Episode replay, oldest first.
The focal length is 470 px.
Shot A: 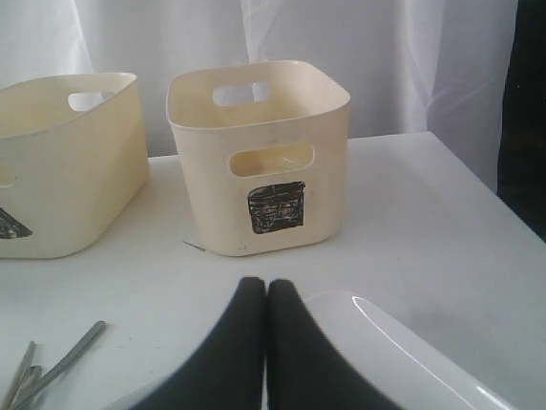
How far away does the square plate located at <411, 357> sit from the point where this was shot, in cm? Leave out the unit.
34.9

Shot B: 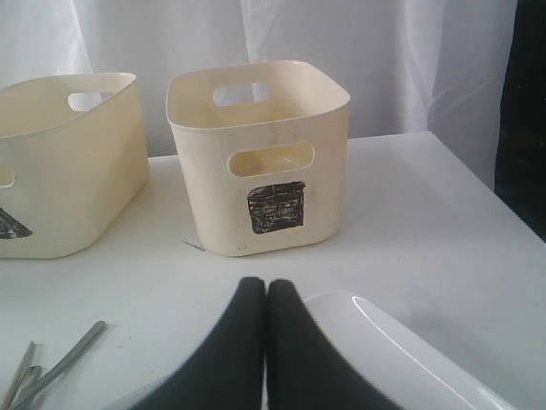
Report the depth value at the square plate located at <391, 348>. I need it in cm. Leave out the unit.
36.0

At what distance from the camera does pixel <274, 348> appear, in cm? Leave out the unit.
9.1

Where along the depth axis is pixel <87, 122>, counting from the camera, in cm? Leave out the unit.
47.5

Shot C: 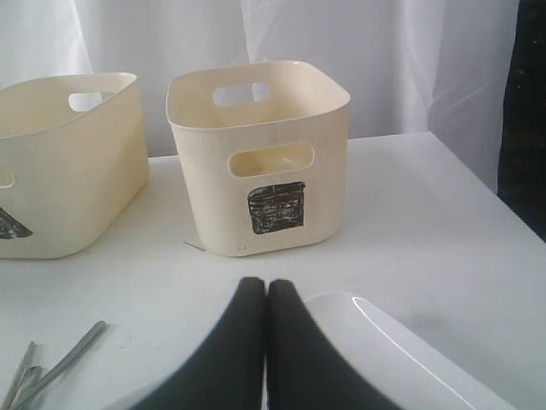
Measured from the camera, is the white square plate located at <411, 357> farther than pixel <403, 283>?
No

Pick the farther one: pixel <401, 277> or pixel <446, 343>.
pixel <401, 277>

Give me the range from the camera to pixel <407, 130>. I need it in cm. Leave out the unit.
79.6

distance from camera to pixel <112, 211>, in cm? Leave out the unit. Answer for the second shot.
56.0

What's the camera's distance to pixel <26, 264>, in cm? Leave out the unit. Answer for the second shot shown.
52.1

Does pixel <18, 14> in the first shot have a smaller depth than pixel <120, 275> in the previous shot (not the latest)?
No

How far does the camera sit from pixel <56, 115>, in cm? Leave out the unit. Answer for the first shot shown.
66.0

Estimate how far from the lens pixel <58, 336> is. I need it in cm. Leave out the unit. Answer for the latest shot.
41.3

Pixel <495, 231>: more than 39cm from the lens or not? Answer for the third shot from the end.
Yes

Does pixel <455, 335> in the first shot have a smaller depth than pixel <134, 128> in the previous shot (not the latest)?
Yes

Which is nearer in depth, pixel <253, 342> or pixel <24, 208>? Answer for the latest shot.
pixel <253, 342>

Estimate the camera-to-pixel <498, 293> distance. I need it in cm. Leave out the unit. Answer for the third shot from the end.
40.4

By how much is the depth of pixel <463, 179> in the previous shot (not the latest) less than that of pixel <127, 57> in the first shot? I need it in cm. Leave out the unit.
13.2

